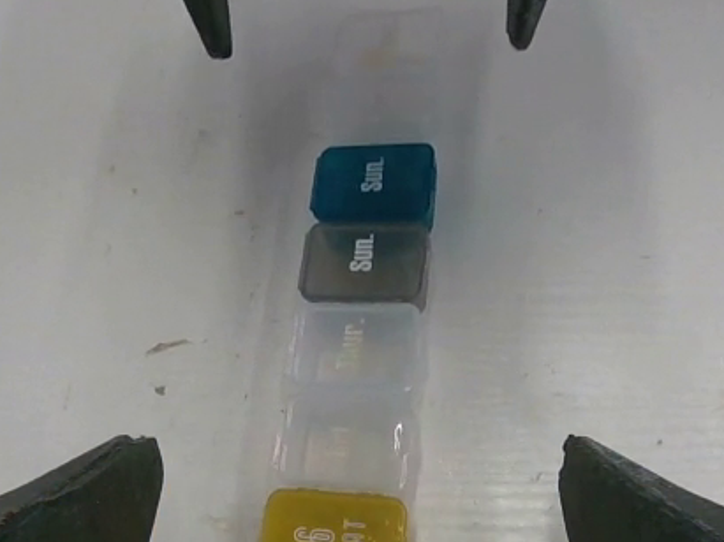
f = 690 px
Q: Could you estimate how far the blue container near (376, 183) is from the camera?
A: approx. 22.2 cm
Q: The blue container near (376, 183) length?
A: approx. 4.0 cm
